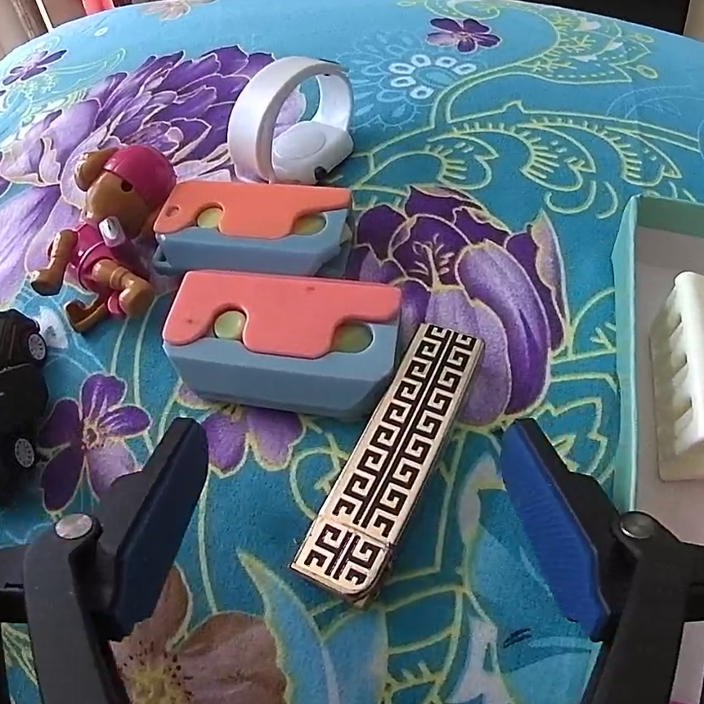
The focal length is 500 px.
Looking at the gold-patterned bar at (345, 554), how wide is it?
2.0 cm
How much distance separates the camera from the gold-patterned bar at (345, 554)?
10.6 cm
